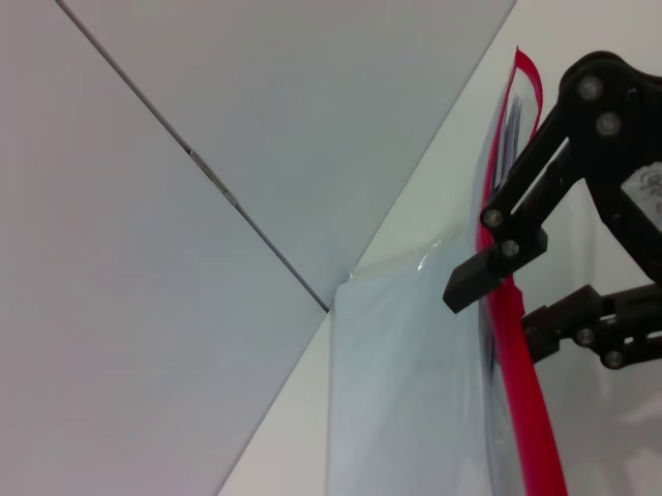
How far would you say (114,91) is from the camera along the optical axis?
0.315m

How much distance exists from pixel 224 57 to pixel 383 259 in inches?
7.19

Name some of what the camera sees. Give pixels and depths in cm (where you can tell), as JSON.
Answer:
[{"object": "translucent sheet", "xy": [403, 393], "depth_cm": 36.9}, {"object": "strip", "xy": [507, 310]}]

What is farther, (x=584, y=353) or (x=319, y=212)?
(x=319, y=212)

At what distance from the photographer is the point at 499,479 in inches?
12.02

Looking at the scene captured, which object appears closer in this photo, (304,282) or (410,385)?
(410,385)

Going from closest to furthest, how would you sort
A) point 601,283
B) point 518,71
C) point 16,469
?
1. point 16,469
2. point 601,283
3. point 518,71

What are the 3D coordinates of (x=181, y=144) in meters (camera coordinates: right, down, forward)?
(-0.078, -0.058, 0.345)

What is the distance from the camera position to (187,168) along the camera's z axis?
351mm

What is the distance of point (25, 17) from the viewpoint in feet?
0.929

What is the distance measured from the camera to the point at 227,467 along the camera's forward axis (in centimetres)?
40.2

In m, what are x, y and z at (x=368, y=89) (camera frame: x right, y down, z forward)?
(0.032, -0.116, 0.453)

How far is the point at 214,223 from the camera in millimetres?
369

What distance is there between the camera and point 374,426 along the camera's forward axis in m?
0.364

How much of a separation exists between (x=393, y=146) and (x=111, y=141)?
0.764ft

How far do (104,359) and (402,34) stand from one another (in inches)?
12.31

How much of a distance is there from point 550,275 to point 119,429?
0.258 meters

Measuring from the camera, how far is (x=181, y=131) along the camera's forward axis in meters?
0.345
